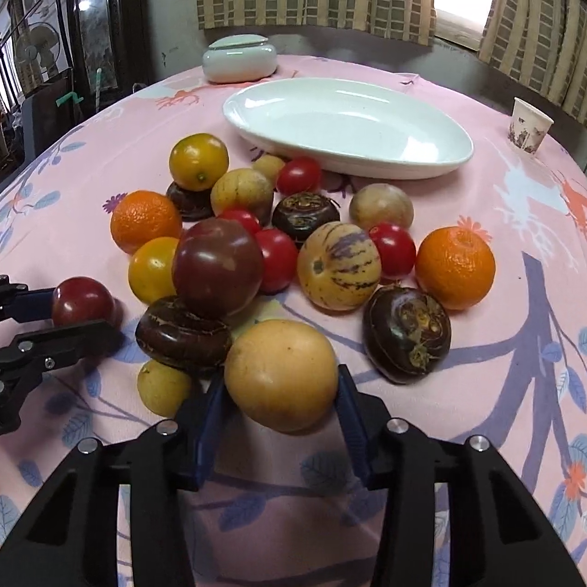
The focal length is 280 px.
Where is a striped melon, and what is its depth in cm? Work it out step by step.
Position in the image: (339, 267)
Opposite edges: (335, 310), (343, 222)
Apparent span = sqrt((343 - 335)^2 + (310 - 222)^2) = 88 px
Actual span ≈ 4.0 cm
Distance = focal length * actual span / apparent span = 280 * 4.0 / 88 = 12.7 cm
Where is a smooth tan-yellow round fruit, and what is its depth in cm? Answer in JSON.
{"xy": [281, 375], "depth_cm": 9.5}
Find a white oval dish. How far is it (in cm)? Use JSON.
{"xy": [365, 130], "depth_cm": 25.0}
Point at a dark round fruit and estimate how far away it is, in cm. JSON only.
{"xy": [406, 327], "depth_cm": 11.1}
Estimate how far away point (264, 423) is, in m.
0.10
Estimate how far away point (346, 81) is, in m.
0.29
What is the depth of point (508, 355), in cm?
12.6
